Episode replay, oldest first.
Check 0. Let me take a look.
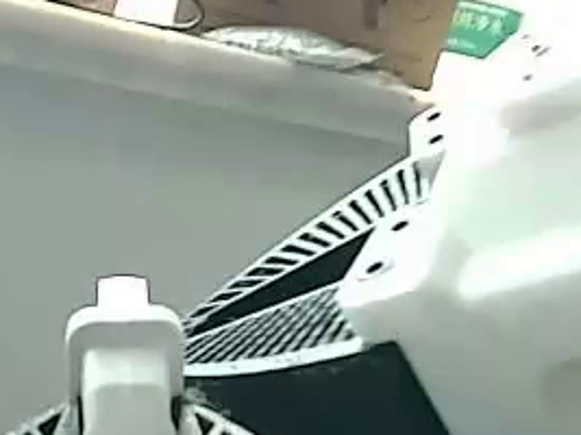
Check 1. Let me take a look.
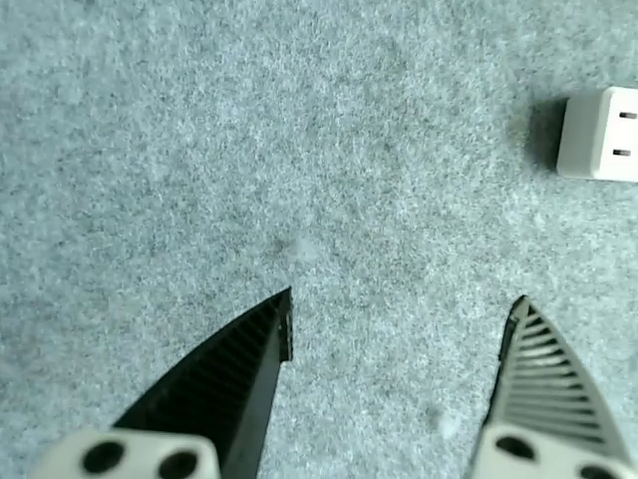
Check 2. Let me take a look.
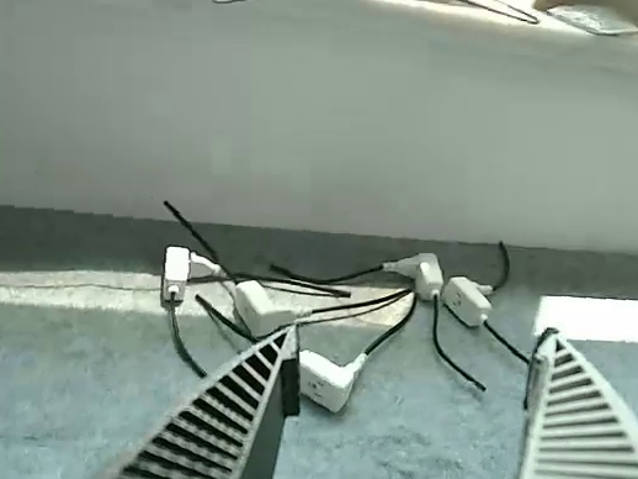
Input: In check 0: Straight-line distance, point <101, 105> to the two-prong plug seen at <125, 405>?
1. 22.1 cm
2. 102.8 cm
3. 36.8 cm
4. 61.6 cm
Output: 3. 36.8 cm
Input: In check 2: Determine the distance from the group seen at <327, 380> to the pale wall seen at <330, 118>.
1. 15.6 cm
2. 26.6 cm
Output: 2. 26.6 cm
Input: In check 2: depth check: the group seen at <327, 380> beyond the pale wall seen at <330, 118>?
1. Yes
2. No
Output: 2. No
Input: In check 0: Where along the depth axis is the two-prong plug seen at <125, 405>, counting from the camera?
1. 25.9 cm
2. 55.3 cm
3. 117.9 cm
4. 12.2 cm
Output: 4. 12.2 cm
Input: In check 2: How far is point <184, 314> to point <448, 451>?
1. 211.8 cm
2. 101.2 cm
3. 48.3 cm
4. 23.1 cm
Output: 4. 23.1 cm
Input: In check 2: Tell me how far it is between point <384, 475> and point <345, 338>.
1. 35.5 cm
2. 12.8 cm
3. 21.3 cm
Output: 2. 12.8 cm
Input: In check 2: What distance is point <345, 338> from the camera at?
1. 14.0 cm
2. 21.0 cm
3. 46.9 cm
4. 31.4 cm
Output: 3. 46.9 cm
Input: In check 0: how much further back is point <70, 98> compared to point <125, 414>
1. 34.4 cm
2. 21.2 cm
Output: 1. 34.4 cm
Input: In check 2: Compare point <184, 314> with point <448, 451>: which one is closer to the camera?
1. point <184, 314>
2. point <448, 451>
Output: 2. point <448, 451>
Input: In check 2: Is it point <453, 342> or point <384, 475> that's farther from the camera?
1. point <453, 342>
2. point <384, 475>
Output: 1. point <453, 342>
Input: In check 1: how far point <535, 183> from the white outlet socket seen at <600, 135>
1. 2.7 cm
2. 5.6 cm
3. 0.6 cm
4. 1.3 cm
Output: 1. 2.7 cm
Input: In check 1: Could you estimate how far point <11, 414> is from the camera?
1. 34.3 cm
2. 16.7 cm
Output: 2. 16.7 cm
